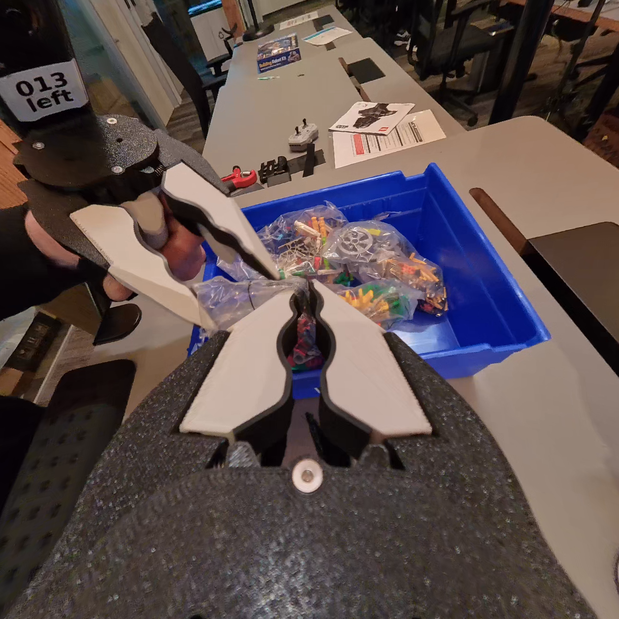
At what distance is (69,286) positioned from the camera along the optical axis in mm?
258

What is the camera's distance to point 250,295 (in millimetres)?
135

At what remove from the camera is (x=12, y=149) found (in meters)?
0.440

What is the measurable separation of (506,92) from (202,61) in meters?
6.484

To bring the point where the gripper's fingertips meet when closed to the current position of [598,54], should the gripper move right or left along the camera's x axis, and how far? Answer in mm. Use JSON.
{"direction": "right", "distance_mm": 2386}

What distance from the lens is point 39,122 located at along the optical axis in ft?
0.496

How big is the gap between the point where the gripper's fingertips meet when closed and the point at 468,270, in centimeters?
16.6

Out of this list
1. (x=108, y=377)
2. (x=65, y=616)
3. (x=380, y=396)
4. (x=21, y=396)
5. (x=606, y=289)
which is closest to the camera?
(x=65, y=616)

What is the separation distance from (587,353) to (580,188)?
0.250 meters

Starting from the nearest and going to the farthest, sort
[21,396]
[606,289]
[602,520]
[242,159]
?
[602,520] → [606,289] → [242,159] → [21,396]

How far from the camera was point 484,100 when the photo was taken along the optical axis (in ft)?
7.676

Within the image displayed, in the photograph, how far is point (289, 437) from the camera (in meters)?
0.257

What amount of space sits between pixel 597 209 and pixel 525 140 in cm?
17.8

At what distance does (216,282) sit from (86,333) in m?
2.158

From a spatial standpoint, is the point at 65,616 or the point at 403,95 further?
the point at 403,95

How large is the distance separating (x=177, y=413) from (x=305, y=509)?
40 mm

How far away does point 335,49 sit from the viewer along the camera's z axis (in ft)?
4.088

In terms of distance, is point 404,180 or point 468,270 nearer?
point 468,270

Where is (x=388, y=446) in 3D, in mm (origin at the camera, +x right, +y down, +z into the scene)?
(18, 32, 61)

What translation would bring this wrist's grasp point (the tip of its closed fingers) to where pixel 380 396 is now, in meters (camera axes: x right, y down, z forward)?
(0.019, 0.039, -0.080)

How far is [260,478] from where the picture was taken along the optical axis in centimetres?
5.1

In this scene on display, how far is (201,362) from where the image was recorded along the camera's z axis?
8.2 cm

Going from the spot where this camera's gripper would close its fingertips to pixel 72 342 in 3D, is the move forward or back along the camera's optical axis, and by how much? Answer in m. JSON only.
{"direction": "forward", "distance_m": 1.571}

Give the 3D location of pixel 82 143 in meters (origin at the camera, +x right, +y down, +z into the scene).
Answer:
(-0.137, -0.100, 0.156)

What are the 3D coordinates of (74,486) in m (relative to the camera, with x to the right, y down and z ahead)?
(-0.233, 0.175, 0.257)

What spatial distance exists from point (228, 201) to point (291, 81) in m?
1.325

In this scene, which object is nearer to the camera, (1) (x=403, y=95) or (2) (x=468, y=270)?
(2) (x=468, y=270)
